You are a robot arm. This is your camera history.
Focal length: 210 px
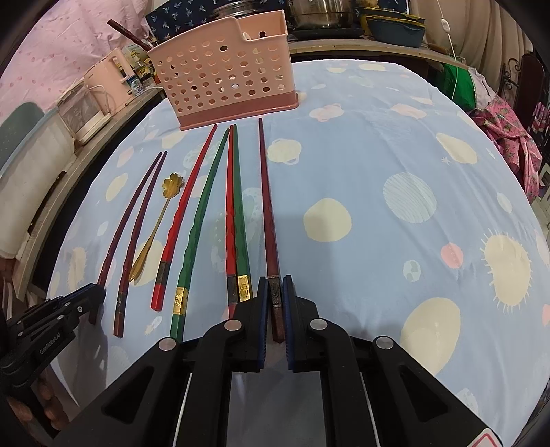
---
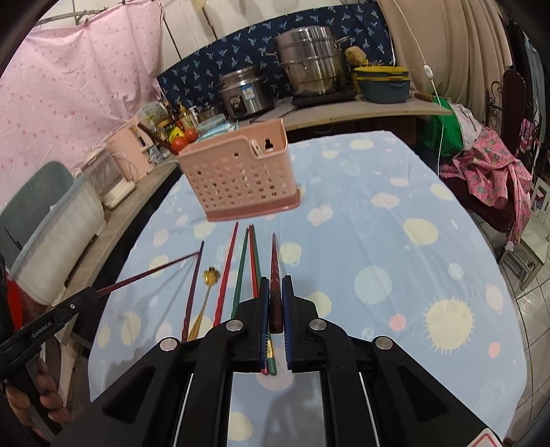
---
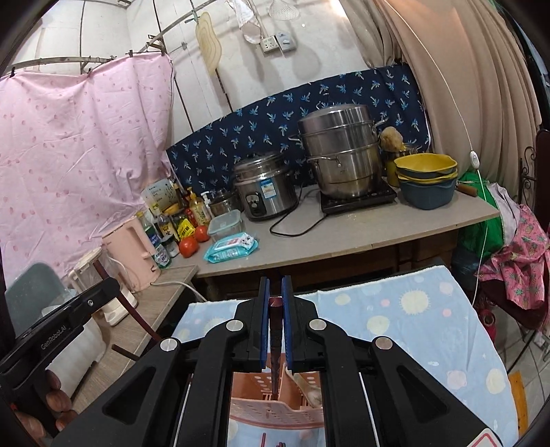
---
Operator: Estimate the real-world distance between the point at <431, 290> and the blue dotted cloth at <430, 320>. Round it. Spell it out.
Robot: Eight centimetres.
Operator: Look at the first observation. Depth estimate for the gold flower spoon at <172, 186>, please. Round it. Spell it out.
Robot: Twenty centimetres.
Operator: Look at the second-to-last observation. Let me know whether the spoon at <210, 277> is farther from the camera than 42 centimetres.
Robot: No.
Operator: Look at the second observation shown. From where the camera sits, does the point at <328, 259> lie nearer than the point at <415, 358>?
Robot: No.
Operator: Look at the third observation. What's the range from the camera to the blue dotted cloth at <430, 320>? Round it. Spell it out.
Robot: Twenty-nine centimetres.
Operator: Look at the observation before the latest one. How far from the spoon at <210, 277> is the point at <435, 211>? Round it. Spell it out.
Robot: Thirty-six centimetres.
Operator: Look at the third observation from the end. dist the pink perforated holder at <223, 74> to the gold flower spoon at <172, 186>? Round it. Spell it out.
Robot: Sixteen centimetres.
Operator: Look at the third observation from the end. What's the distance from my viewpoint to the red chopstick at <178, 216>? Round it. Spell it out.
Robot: Eighteen centimetres.
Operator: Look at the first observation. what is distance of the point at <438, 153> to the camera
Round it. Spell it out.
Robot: Fifteen centimetres.
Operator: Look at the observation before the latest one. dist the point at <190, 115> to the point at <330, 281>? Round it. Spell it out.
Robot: One hundred twenty-two centimetres.
